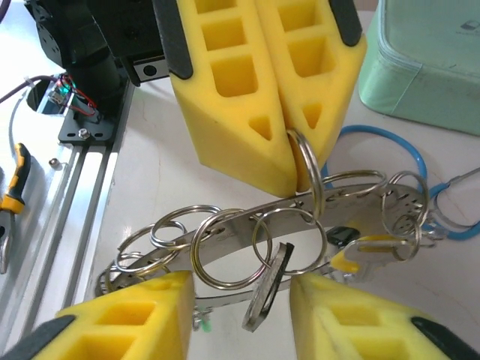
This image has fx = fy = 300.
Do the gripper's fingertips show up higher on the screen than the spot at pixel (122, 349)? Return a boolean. True
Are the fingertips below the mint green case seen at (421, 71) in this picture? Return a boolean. True
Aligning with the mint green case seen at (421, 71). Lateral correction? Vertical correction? Right 22.3 centimeters / up 2.9 centimeters
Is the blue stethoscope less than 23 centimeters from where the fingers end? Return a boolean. False
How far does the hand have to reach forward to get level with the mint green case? 32.0 centimeters
